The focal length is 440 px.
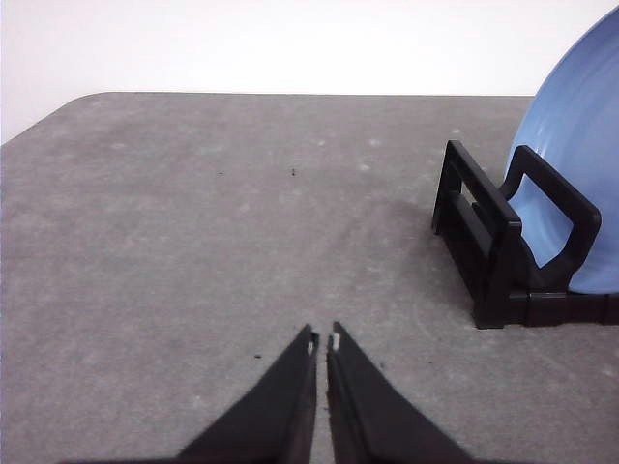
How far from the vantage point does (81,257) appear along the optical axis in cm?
33.8

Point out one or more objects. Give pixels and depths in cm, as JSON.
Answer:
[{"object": "blue plate", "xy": [581, 163], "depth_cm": 33.0}, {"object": "black rack", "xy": [504, 251], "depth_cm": 25.0}]

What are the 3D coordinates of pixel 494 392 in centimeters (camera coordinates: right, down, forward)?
(9.4, 8.8, 24.0)

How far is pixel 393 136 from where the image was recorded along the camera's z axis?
1.805 feet

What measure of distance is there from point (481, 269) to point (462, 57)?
491 millimetres

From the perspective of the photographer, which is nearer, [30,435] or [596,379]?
[30,435]

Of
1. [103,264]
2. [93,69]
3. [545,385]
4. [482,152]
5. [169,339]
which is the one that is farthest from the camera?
[93,69]

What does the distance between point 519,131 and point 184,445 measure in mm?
333

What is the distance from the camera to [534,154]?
0.315 m

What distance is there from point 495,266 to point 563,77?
0.617ft

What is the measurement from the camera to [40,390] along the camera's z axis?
0.786 ft

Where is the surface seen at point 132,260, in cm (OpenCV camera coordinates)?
(-14.5, 2.2, 33.6)

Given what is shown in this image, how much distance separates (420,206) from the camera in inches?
16.01

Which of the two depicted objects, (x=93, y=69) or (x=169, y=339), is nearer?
(x=169, y=339)

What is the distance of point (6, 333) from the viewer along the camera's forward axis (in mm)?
274

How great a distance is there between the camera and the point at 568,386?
244mm

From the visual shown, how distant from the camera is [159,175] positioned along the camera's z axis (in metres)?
0.456

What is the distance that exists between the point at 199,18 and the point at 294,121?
0.214m
